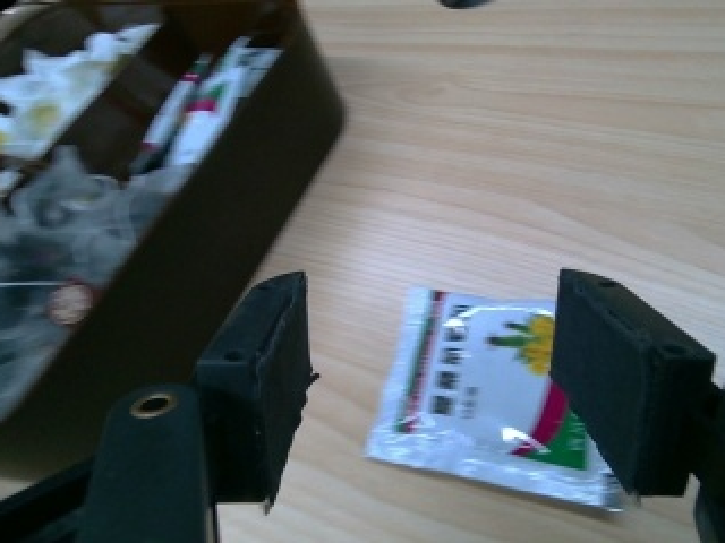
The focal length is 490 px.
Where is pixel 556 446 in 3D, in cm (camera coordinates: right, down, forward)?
(6.4, 5.8, 15.8)

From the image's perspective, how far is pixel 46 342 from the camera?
0.196 metres

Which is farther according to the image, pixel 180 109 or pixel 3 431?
pixel 180 109

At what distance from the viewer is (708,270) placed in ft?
0.565

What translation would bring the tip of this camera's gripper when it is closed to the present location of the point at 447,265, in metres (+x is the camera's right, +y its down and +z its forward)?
(0.021, -0.009, 0.099)

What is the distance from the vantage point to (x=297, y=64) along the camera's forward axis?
23.3cm

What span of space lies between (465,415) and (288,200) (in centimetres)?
13.7

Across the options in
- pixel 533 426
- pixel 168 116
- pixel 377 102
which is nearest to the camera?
pixel 533 426

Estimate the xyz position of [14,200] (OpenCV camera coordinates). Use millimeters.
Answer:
(-169, -35, 249)

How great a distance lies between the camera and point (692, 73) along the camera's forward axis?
0.219 meters

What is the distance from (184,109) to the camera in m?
0.263

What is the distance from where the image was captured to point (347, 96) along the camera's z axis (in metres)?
0.293

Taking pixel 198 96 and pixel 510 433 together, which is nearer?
pixel 510 433

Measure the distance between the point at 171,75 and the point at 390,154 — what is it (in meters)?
0.162

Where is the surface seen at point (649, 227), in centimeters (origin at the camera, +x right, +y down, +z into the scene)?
(11.4, -1.8, 18.8)

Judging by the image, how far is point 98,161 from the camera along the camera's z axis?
293 millimetres

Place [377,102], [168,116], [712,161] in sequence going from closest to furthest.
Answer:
[712,161], [168,116], [377,102]

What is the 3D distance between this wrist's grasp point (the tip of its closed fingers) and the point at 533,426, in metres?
0.082

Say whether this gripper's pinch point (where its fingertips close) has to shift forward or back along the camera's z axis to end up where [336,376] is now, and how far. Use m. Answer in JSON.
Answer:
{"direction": "forward", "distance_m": 0.090}

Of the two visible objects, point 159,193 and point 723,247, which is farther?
point 159,193

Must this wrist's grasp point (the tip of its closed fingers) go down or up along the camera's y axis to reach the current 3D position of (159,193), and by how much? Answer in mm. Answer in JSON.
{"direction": "up", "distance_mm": 39}

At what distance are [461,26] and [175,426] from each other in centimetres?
29.7

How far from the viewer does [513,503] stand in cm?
15.7

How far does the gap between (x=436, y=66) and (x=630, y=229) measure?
0.151 m

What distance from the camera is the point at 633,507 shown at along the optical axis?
5.70 inches

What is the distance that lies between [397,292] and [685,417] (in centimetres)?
14.9

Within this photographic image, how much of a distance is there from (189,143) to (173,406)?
0.206 meters
